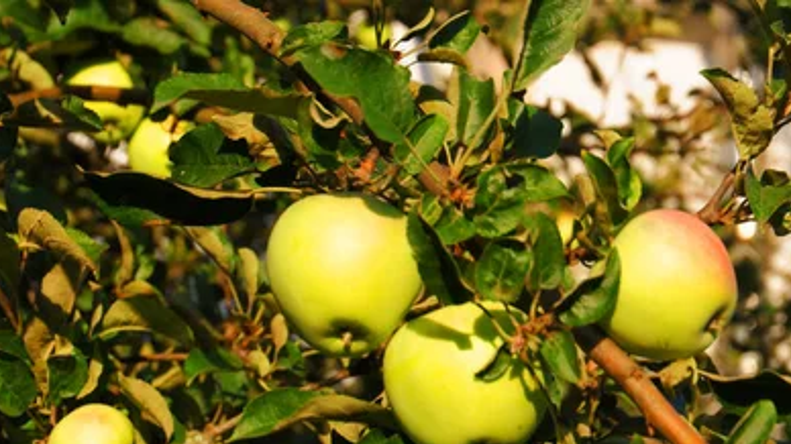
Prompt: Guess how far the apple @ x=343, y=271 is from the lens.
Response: It's 90.2 cm away.

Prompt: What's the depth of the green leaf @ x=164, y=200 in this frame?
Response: I'd estimate 99.1 cm.

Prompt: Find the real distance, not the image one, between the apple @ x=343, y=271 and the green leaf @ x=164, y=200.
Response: Roughly 12.8 cm in a straight line.

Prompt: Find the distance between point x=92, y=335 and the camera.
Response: Looks like 116.9 cm.

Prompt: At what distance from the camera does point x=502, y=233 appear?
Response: The depth is 88.3 cm.

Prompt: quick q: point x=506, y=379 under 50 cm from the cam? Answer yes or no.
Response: no

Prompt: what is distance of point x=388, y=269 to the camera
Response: I'd say 90.9 cm.

